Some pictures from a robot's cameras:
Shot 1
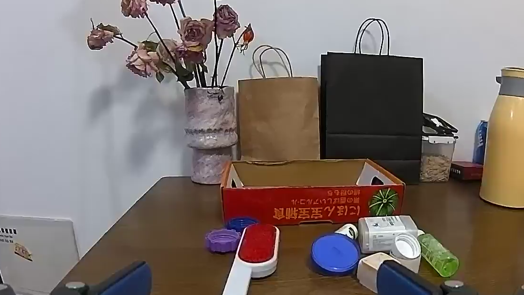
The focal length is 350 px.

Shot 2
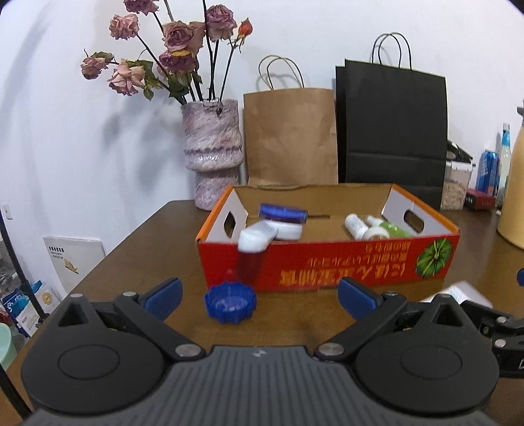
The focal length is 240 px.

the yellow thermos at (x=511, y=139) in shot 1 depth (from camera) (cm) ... 62.9
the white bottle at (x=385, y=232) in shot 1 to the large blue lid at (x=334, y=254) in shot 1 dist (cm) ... 9.0
